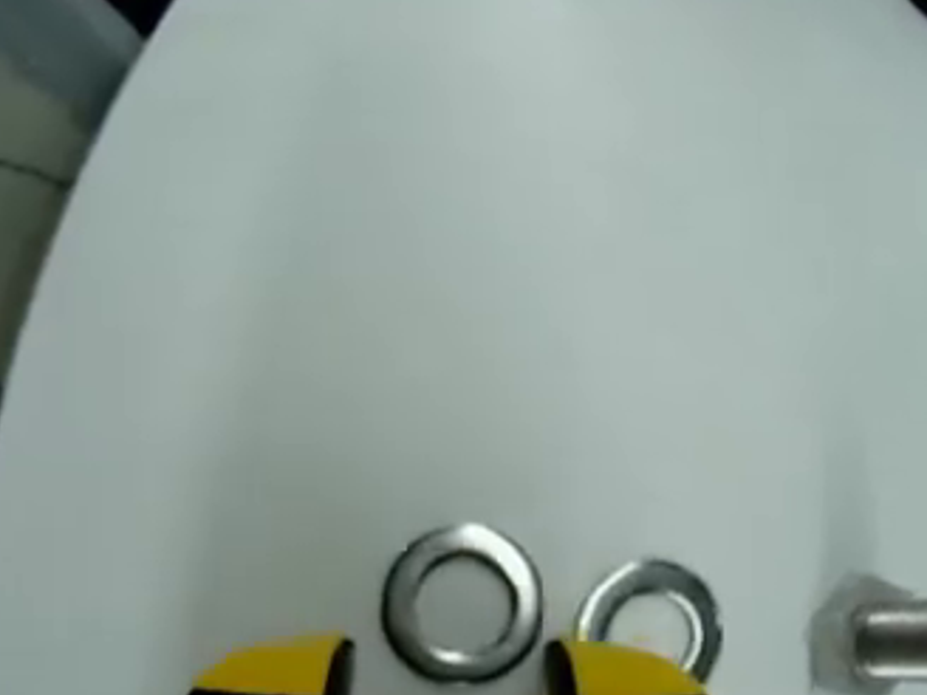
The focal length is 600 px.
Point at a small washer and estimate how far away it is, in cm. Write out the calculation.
Location: (473, 541)
Opposite edges: (382, 603), (541, 603)
Span in pixels = 541 - 382 = 159 px
True span ≈ 3.4 cm
Distance from the camera = focal length · true span / span in pixels = 600 · 3.4 / 159 = 12.8 cm
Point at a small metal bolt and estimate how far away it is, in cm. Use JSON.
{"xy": [880, 637], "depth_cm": 9.5}
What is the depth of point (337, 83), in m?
0.179
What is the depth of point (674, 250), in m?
0.151
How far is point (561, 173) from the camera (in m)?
0.161
